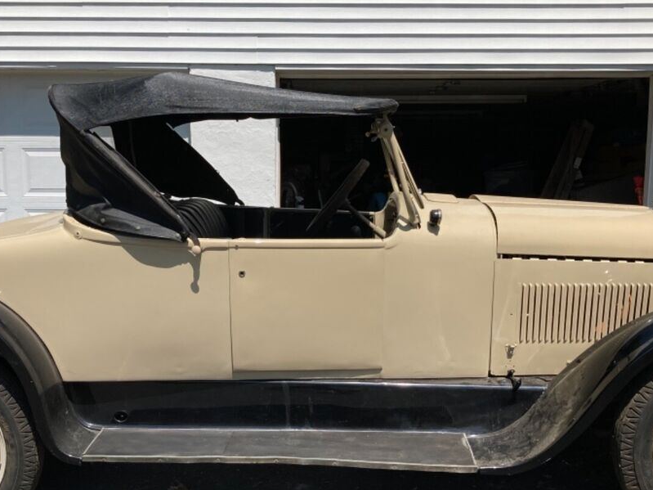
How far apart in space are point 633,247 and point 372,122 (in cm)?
127

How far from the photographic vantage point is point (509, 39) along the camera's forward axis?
6.63 meters

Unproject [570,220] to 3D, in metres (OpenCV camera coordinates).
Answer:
(1.10, -0.11, 3.42)

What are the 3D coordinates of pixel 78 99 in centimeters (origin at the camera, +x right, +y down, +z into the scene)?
(-107, -62, 320)

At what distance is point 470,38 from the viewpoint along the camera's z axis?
21.7 feet

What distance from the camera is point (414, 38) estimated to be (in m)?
6.62

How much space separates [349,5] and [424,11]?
0.66 meters

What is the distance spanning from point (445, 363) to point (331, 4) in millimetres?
4243

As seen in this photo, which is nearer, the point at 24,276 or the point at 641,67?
the point at 24,276

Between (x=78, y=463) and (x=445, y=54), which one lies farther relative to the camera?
(x=445, y=54)

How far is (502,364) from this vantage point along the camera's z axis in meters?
3.28

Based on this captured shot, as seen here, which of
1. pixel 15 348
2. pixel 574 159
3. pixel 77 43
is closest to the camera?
pixel 15 348

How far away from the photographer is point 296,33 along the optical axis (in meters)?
6.58

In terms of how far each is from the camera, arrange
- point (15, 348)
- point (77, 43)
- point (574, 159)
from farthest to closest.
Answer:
1. point (574, 159)
2. point (77, 43)
3. point (15, 348)

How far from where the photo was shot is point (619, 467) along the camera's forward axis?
2.98m

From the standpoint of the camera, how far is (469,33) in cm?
662

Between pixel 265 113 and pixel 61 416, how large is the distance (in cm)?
152

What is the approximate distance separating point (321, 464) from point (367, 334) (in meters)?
0.58

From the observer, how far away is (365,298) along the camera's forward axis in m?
3.15

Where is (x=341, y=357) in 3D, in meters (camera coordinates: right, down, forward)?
(0.06, 0.48, 3.19)

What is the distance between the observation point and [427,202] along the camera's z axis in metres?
3.43

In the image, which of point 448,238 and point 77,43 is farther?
point 77,43

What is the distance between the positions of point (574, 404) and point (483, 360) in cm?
43
